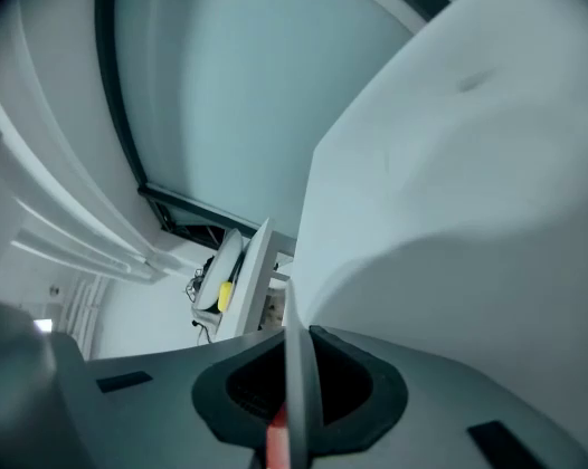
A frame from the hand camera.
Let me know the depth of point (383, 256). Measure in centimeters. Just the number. 12.1
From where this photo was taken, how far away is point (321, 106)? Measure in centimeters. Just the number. 54.5
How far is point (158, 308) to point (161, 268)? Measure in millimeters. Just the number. 784
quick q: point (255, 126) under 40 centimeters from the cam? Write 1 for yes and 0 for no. 0
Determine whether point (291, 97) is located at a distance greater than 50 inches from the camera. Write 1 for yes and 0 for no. 0
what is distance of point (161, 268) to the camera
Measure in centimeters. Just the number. 237.3
